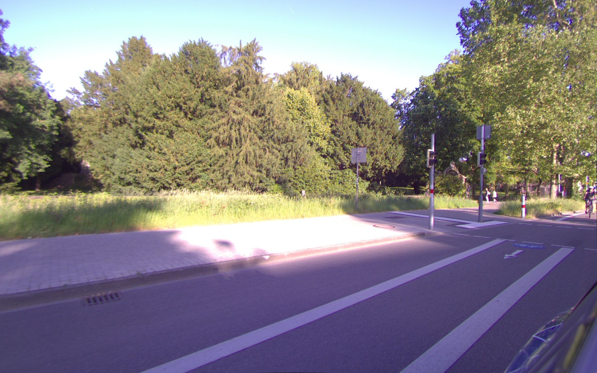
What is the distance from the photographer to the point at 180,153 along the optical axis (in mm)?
26507

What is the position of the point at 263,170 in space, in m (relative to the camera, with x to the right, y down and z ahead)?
(-3.00, -1.13, 29.52)

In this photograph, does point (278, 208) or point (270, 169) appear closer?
point (278, 208)

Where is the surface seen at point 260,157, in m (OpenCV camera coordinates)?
(-3.46, -2.54, 31.77)

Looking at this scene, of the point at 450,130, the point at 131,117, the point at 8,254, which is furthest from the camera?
the point at 450,130

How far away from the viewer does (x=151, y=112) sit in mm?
27577

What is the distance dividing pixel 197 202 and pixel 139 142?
2568 cm

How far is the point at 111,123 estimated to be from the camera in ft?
113

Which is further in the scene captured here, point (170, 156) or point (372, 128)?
point (372, 128)

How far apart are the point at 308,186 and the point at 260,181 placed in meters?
5.31

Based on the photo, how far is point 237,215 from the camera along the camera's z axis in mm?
11601

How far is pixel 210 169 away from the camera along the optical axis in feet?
98.0

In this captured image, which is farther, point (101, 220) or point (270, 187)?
point (270, 187)

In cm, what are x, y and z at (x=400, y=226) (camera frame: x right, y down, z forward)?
(368, 146, 1073)

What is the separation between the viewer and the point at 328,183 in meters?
34.0

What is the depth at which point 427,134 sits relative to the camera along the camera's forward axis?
4613cm

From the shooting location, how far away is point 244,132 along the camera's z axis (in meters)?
30.3

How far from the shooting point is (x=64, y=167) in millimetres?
58310

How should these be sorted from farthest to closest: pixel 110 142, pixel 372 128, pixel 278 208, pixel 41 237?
pixel 372 128, pixel 110 142, pixel 278 208, pixel 41 237

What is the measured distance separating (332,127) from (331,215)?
87.4 feet

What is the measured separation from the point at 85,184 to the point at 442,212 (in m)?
57.8

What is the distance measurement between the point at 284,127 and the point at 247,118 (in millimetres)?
3998

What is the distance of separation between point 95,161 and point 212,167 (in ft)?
50.7
